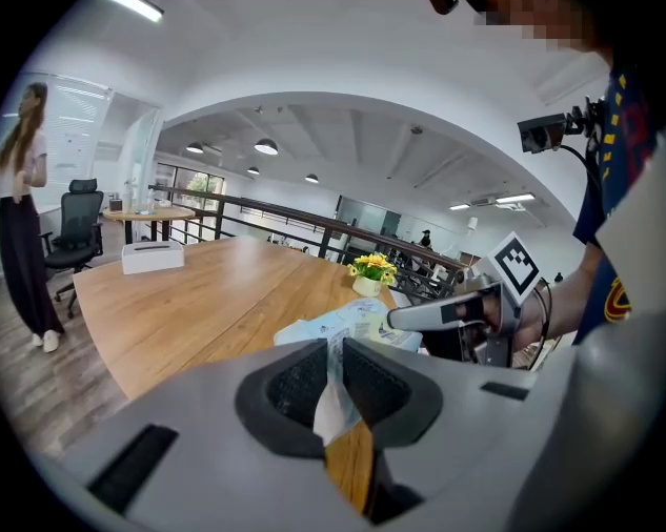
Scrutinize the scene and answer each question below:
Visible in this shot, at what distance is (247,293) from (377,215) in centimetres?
641.8

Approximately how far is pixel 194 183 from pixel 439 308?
692.0cm

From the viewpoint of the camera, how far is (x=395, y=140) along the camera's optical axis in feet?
10.754

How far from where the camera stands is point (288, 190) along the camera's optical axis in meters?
6.196

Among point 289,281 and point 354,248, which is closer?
point 289,281

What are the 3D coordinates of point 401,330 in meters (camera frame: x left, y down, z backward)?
(-0.078, 0.075, -0.167)

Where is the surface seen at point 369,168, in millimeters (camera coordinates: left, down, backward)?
(-1357, -3604, -5254)

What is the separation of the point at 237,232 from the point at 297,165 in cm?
345.7

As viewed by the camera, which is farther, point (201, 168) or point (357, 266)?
point (201, 168)

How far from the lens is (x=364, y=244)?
6000 mm

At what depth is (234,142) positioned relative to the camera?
4.100m

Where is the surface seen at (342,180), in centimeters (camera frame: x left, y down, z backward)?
(-35.9, -329.8, -565.6)

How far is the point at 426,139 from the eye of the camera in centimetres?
269.4

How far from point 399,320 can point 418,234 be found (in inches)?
261.84

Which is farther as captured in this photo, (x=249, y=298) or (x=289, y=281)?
(x=289, y=281)

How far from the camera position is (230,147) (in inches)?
162.49

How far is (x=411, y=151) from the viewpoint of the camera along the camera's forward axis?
135.24 inches

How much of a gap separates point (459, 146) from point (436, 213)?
3257mm

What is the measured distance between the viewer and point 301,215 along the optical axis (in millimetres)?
1326

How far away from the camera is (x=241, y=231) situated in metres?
5.002

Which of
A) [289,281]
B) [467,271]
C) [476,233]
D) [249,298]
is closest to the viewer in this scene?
[467,271]

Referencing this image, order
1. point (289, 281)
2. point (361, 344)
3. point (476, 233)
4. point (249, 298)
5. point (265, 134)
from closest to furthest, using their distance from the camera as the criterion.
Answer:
point (361, 344)
point (249, 298)
point (289, 281)
point (265, 134)
point (476, 233)

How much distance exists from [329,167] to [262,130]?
106.86 inches
